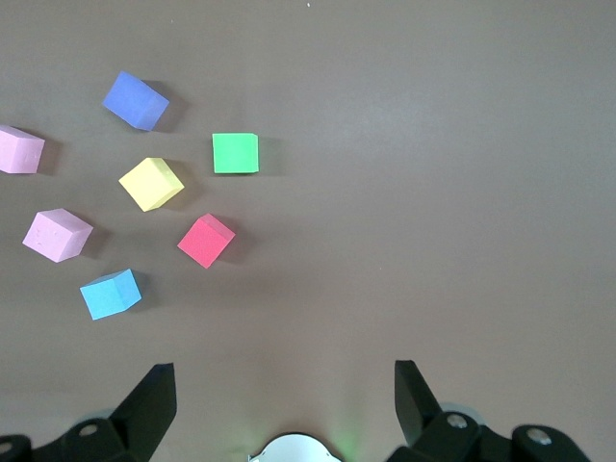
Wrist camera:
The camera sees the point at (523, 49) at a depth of 23.6 inches.
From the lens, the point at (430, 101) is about 24.2 inches away.
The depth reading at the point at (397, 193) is 25.3 inches.
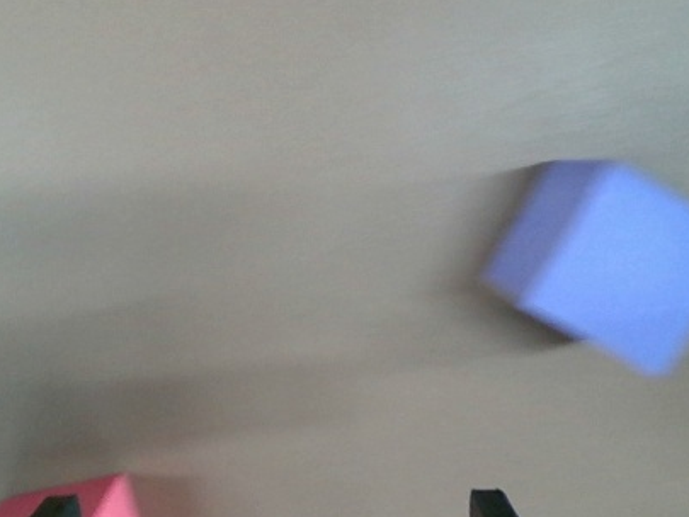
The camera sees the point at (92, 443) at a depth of 11.9 inches.
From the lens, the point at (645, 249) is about 9.4 inches away.
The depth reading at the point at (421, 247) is 11.6 inches.
